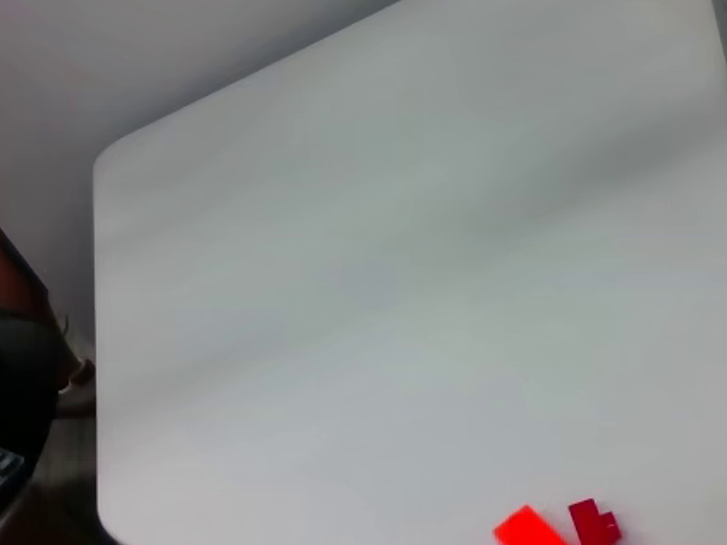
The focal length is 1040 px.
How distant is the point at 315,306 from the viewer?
51.6cm

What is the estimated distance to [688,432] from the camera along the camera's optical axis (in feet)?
1.199

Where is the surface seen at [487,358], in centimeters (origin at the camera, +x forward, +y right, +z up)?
(43.7, 5.2, -3.6)

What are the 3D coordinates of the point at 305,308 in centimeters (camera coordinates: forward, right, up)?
(51.8, -2.9, -1.8)

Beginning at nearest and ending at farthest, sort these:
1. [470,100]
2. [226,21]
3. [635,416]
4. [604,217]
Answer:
[635,416]
[604,217]
[470,100]
[226,21]

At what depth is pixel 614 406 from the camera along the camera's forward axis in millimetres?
388

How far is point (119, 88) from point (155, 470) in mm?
381

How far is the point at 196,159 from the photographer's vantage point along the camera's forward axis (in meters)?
0.698

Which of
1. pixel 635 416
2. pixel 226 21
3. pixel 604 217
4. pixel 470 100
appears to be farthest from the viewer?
pixel 226 21

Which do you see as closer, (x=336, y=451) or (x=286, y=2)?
(x=336, y=451)

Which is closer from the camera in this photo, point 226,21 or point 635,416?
point 635,416

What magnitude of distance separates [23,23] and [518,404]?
488 mm

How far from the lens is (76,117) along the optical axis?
0.775 metres

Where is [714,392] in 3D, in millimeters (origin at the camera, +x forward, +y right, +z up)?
(374, 127, -44)

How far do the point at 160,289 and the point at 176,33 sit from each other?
9.70 inches

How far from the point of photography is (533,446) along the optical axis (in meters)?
0.390

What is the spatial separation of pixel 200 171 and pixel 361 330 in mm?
241

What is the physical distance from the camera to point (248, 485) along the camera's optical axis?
439mm

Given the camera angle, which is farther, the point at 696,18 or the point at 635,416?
the point at 696,18

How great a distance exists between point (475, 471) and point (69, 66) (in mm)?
492

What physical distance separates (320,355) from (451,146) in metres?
0.158

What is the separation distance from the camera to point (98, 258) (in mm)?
647

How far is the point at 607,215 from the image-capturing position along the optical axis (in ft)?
1.561
